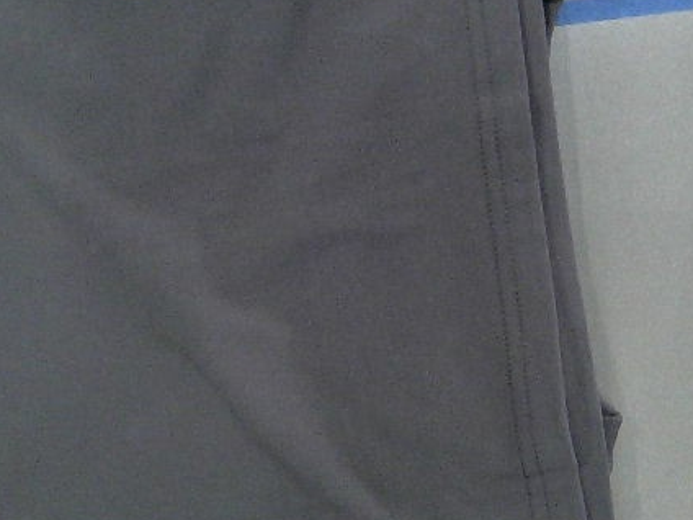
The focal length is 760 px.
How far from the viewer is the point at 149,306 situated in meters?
0.33

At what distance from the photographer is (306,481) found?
316 mm

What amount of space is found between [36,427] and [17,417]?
11mm

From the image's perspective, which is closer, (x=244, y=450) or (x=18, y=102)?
(x=244, y=450)

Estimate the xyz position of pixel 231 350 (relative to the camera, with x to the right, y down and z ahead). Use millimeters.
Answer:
(-50, 39, 325)

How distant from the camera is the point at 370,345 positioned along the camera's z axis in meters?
0.31

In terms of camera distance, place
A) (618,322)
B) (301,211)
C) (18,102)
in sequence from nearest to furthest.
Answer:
(618,322)
(301,211)
(18,102)

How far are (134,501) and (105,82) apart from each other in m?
0.19

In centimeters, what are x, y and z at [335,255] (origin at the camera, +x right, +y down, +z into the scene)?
(-0.4, -0.2, 31.7)

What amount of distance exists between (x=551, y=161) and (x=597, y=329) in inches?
2.75

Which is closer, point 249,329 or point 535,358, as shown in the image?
point 535,358

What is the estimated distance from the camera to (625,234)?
297mm

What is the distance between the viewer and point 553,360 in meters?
0.30

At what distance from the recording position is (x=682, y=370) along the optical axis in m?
0.29

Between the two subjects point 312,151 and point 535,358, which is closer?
point 535,358

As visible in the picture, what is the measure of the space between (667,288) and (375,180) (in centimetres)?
12.4

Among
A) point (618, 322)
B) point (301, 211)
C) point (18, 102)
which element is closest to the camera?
point (618, 322)

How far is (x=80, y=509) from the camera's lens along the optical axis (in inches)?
13.16

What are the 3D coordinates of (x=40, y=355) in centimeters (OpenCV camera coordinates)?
(-13.8, 4.3, 34.2)

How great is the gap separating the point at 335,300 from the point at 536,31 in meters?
0.14

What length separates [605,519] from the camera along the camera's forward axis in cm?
29.1

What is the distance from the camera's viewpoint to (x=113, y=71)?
34.2cm
